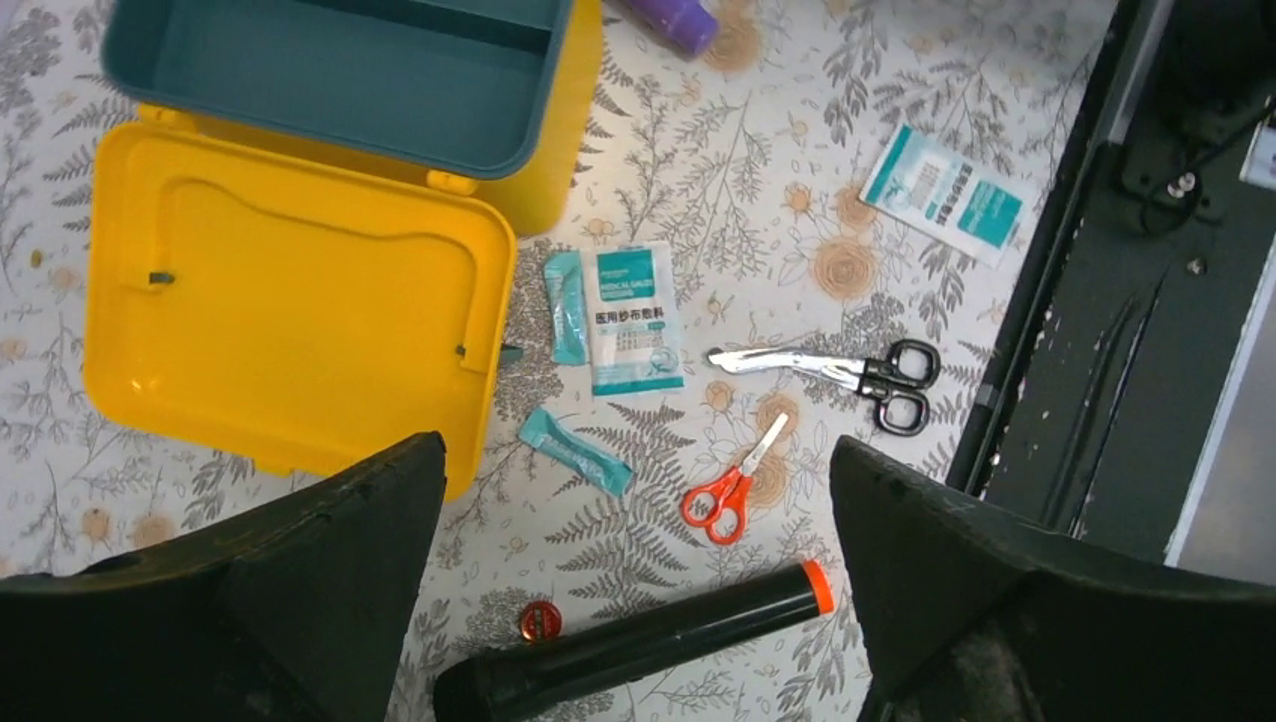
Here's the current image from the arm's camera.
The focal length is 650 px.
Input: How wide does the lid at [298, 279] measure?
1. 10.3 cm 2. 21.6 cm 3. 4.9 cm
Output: 2.
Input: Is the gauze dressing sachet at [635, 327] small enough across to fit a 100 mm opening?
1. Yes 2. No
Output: 1.
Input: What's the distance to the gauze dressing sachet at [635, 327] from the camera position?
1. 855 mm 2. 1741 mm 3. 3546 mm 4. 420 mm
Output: 4.
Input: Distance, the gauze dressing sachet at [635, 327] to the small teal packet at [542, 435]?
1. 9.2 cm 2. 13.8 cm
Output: 1.
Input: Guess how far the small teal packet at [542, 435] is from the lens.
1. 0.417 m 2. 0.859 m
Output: 1.
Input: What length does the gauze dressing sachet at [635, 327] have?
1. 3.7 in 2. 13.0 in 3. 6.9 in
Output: 1.
